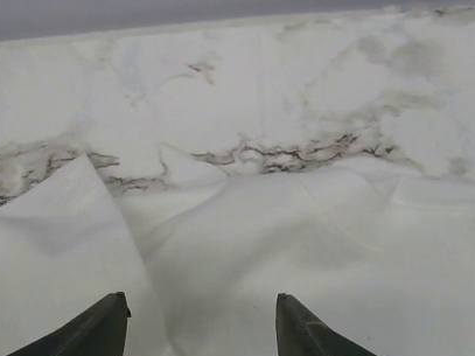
The camera depth at the T-shirt near 458,280 is 215 millimetres.
To reach the T-shirt near 458,280, the hand has to go right.
